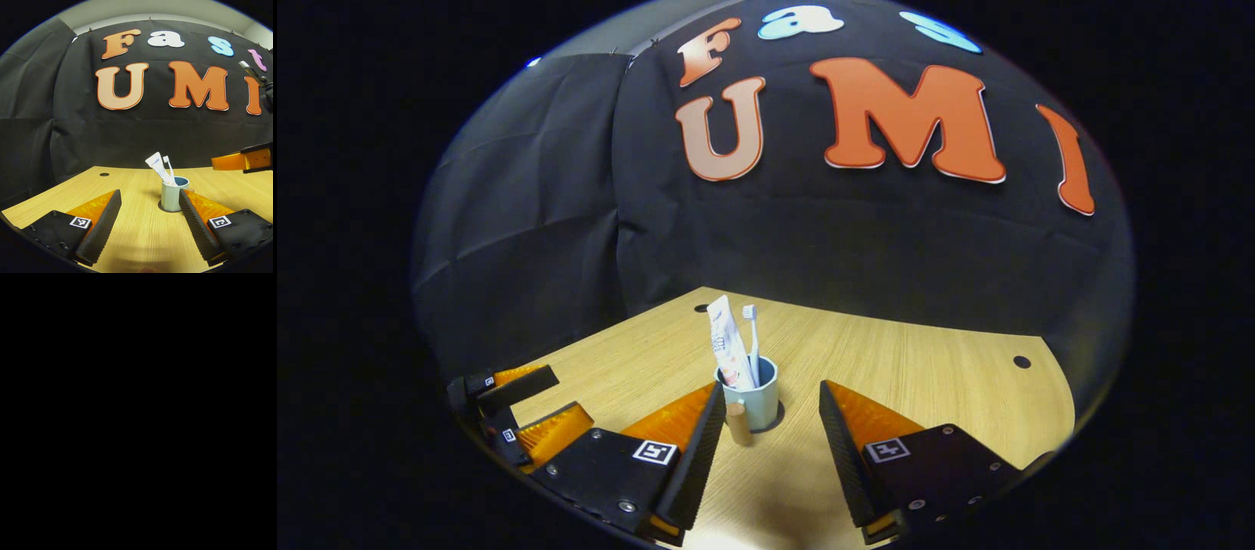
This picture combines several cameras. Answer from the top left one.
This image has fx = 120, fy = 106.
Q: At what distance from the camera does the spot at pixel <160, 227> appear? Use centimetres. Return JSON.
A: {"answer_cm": 22.8}
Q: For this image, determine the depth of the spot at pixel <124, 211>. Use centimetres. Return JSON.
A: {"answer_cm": 31.0}
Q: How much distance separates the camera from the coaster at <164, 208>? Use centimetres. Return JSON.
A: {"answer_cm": 31.5}
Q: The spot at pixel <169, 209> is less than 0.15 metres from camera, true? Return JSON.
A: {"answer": false}
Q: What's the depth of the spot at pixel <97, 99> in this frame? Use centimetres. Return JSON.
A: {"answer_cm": 68.5}
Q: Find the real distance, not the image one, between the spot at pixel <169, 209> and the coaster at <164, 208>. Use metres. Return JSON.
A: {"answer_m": 0.020}
